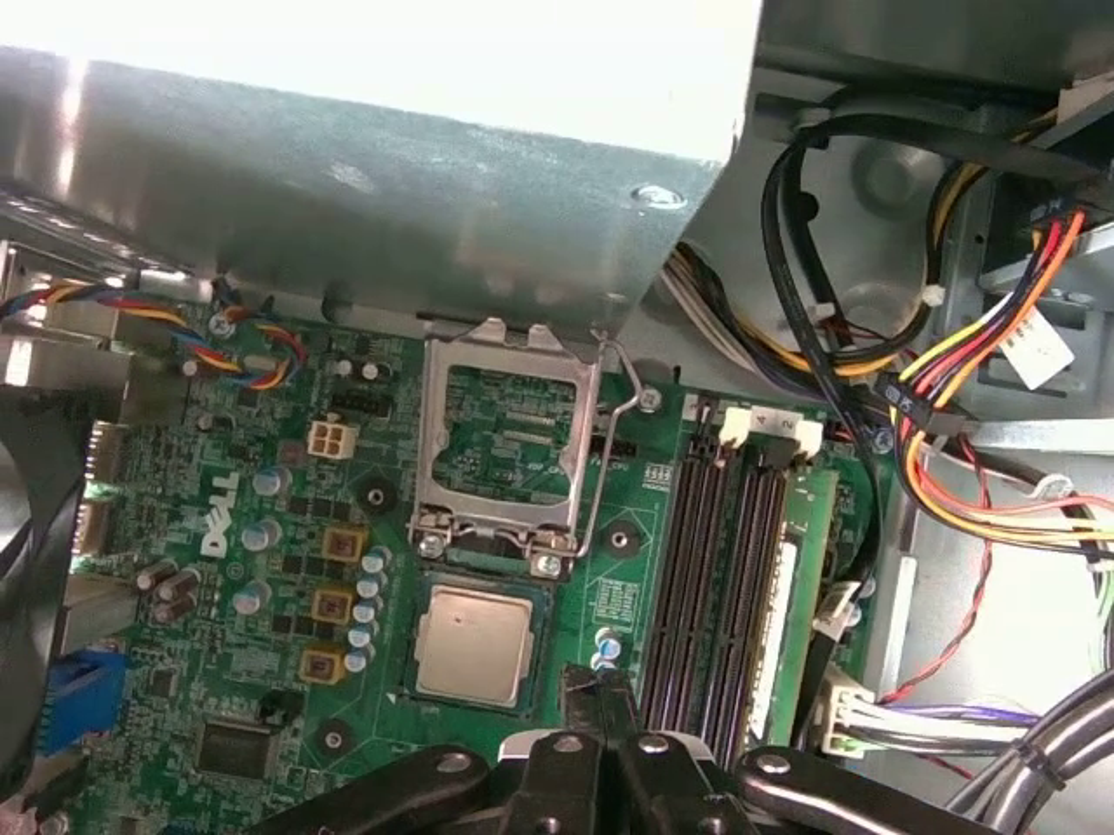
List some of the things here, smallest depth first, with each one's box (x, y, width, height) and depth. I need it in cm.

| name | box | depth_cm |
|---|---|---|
| black cooling fan | [0, 386, 92, 414] | 14.9 |
| multicolored wire bundle | [891, 212, 223, 345] | 17.5 |
| white power connector | [815, 665, 61, 93] | 18.9 |
| silver capacitor | [151, 595, 46, 30] | 19.8 |
| silver capacitor | [136, 558, 42, 35] | 19.9 |
| silver capacitor | [240, 517, 42, 36] | 20.4 |
| silver capacitor | [155, 569, 45, 33] | 20.5 |
| black RAM slot | [642, 400, 77, 329] | 20.6 |
| metal CPU socket bracket | [409, 318, 200, 260] | 20.8 |
| black RAM slot | [700, 442, 95, 322] | 20.8 |
| silver capacitor | [252, 466, 40, 32] | 20.9 |
| silver capacitor | [232, 579, 40, 37] | 21.0 |
| green computer motherboard | [70, 324, 795, 511] | 21.1 |

